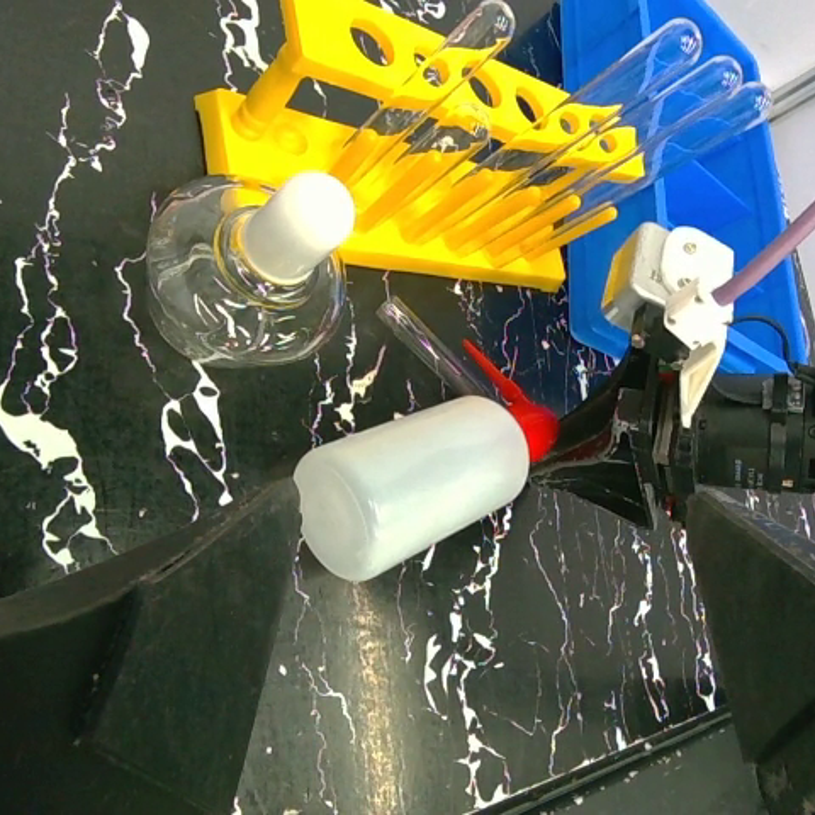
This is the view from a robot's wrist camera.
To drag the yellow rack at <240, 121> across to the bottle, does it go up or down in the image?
down

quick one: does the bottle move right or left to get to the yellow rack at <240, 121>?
left

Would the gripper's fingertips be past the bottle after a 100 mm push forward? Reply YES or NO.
YES

